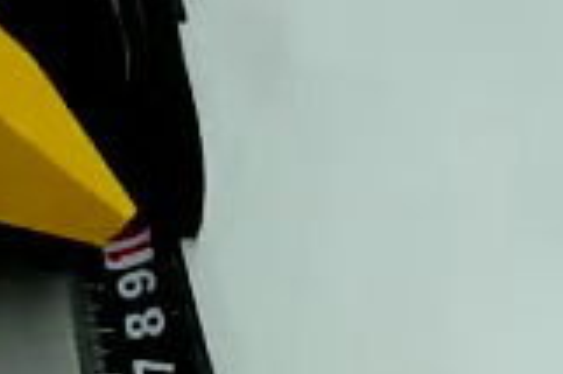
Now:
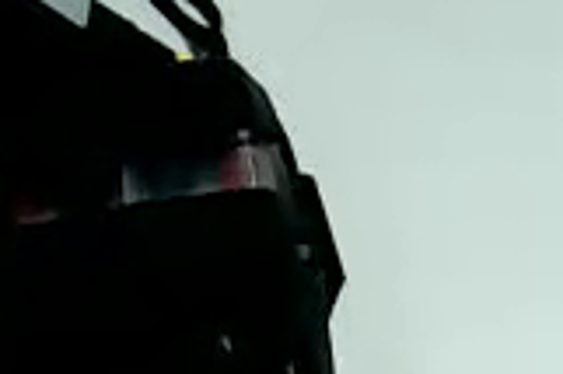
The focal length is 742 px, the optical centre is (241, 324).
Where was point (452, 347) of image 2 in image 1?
[326, 22]
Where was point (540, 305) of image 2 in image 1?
out of view
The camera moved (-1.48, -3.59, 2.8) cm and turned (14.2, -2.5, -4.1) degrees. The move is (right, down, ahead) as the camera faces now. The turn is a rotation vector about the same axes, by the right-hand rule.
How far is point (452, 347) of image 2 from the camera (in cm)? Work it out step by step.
Match in image 1: (326, 22)
Lens distortion: too large to triangulate
Depth by eye: about 16.9 cm
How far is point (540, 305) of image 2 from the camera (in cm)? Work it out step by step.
Match in image 1: out of view, so can't triangulate
Depth by eye: about 17.4 cm
